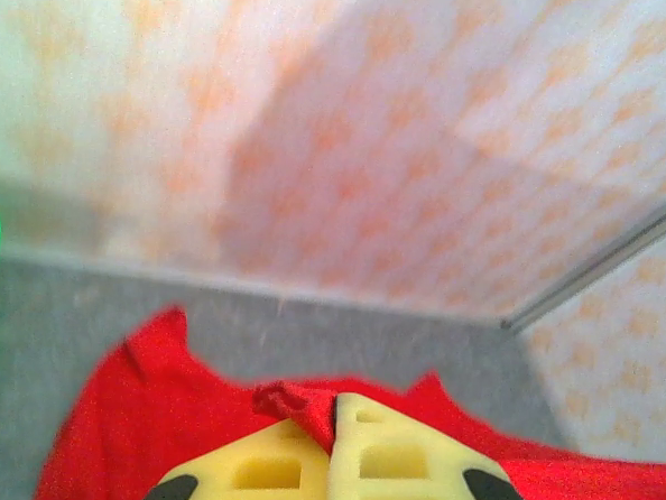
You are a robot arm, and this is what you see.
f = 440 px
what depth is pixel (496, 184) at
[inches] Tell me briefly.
Pixel (496, 184) has a depth from the camera of 25.3 in.
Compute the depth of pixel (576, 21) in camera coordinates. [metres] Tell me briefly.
Pixel (576, 21) appears at a camera distance of 0.468 m.
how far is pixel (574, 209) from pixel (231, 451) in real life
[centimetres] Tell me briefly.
Straight-line distance, pixel (231, 451) to pixel (574, 209): 77.8 cm.
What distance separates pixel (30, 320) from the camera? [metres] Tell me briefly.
From the viewpoint of this photo, pixel (30, 320) is 0.498 m away.
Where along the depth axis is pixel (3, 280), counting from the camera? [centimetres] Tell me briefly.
In this image, the depth of pixel (3, 280) is roughly 51.0 cm.
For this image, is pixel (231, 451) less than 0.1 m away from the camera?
yes
